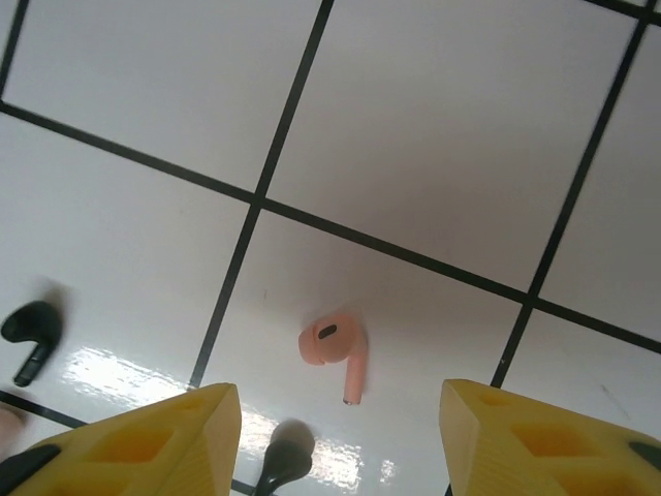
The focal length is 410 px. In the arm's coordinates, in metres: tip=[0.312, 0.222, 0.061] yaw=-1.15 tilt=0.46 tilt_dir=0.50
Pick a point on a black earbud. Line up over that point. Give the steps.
Black earbud: at (29, 334)
Going straight down, the gripper lands at: (343, 359)
Offset right in the picture ~ -0.107 m
Offset up in the picture ~ 0.008 m
Picture right, in the arm's axes = (cos(yaw), sin(yaw)) = (cos(-1.15), sin(-1.15)) = (0.408, -0.913)
Picture up, in the arm's axes = (-sin(yaw), cos(yaw)) = (0.913, 0.408)
Move = offset right * picture right + offset up * picture up = -0.107 * (0.408, -0.913) + 0.008 * (0.913, 0.408) = (-0.036, 0.101) m
New position = tip + move = (0.312, 0.222) + (-0.036, 0.101) = (0.276, 0.323) m
Length of the move = sqrt((-0.036)**2 + 0.101**2) = 0.107 m
Lined up before moving (within 0.02 m)? 0.107 >= 0.02, so no
